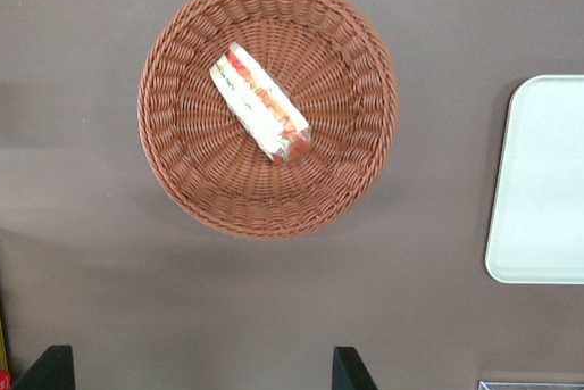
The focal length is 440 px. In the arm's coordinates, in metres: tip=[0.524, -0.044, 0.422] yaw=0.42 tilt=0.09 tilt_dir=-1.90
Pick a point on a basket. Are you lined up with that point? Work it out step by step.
Basket: pixel (202, 179)
Where the gripper would land: (246, 179)
Gap right in the image ≈ -0.056 m
Gap up in the image ≈ 0.001 m
Image right, in the arm's axes = (cos(yaw), sin(yaw)) = (cos(0.42), sin(0.42)) = (0.913, 0.408)
Image up, in the arm's axes = (-sin(yaw), cos(yaw)) = (-0.408, 0.913)
Move = gap right * image right + gap up * image up = -0.056 * (0.913, 0.408) + 0.001 * (-0.408, 0.913) = (-0.052, -0.022) m
Target = tip + move = (0.524, -0.044) + (-0.052, -0.022) = (0.472, -0.066) m
Distance to move = sqrt((-0.052)^2 + (-0.022)^2) = 0.056 m
Lined up (within 0.02 m)? 0.056 >= 0.02, so no
